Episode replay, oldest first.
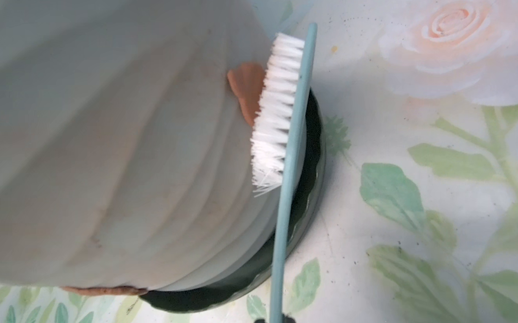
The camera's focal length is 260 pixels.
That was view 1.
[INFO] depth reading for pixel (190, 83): 10.1 cm
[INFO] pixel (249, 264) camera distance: 16.9 cm
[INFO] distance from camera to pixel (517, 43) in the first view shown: 16.8 cm
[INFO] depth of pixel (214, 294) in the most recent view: 17.5 cm
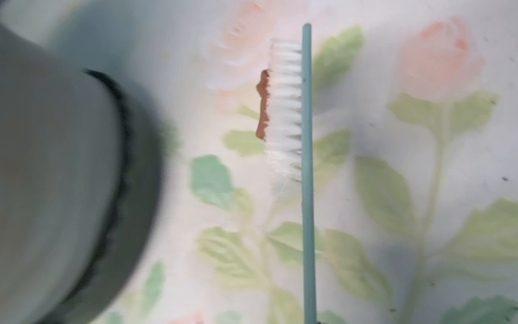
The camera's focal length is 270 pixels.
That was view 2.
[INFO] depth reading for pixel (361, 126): 15.3 cm
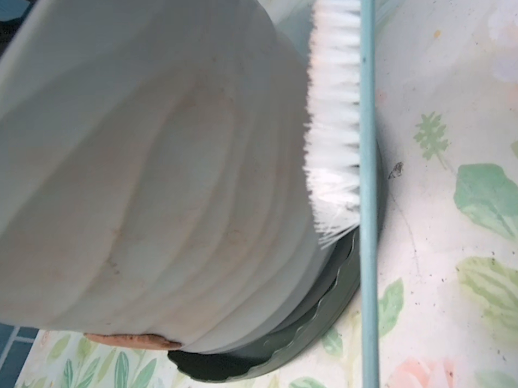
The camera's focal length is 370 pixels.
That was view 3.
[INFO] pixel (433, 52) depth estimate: 24.7 cm
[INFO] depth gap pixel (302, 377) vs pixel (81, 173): 8.4 cm
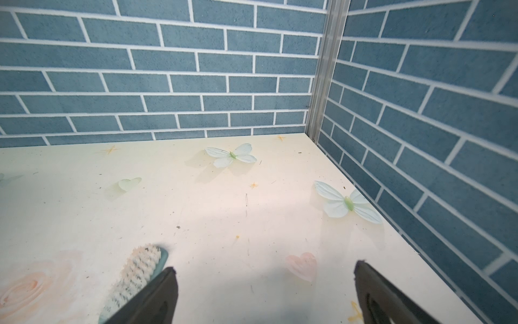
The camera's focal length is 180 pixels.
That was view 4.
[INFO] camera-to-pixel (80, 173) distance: 31.8 cm
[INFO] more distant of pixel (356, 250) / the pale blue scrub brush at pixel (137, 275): Pixel (356, 250)
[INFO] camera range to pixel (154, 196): 28.7 cm
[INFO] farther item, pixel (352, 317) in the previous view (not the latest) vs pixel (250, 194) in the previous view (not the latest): Pixel (352, 317) in the previous view (not the latest)
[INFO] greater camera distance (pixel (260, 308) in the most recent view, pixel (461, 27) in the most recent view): Pixel (461, 27) in the most recent view
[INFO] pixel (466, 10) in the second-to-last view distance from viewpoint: 24.0 cm
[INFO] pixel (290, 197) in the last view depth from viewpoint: 30.8 cm
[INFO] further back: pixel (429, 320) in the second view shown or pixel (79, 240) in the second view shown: Pixel (79, 240) in the second view shown
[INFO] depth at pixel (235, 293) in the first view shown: 17.2 cm
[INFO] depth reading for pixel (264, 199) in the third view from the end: 17.2 cm
